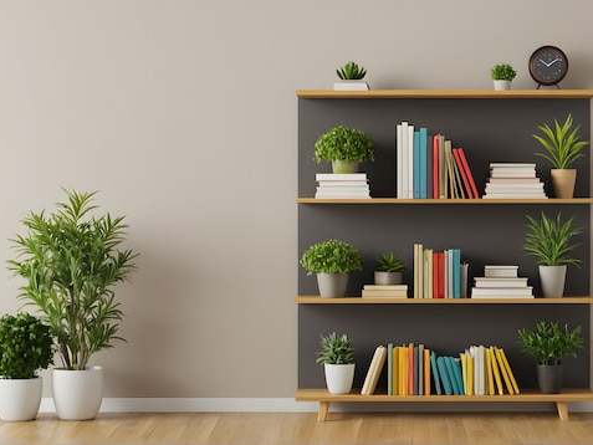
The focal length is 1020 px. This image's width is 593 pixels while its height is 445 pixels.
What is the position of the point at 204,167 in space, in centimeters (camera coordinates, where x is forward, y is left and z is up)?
(547, 49, 29)

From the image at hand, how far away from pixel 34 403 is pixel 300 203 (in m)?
1.69

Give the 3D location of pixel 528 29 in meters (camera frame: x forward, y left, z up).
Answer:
(5.38, -1.23, 1.02)

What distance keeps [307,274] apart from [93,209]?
3.91 feet

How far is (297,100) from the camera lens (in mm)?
5428

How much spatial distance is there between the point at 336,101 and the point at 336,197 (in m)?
0.57

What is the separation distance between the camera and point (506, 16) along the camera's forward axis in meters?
5.38

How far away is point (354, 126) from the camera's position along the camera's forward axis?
213 inches

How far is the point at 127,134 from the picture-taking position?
550cm

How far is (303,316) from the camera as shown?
5431mm

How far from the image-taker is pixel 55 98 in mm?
5516

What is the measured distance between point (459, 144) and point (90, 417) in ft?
7.74

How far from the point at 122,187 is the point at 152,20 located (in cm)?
90

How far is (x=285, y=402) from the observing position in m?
5.44

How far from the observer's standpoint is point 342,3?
542 cm

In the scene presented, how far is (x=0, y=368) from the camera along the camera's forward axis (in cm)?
508

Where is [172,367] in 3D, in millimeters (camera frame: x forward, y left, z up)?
(5470, 661, -771)

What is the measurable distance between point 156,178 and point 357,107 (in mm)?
1136
